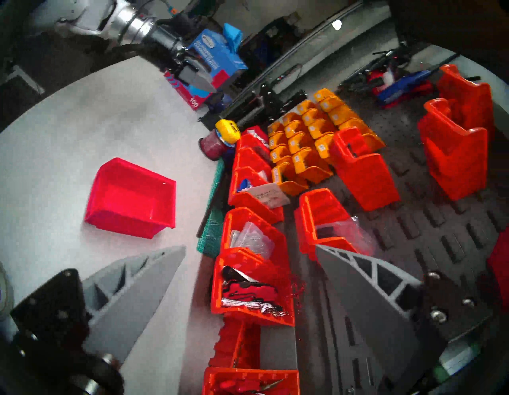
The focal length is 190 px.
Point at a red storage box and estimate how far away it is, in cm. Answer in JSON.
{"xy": [131, 200], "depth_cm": 37.7}
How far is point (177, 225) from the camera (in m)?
0.443
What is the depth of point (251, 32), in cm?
389.9
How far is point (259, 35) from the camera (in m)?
3.775
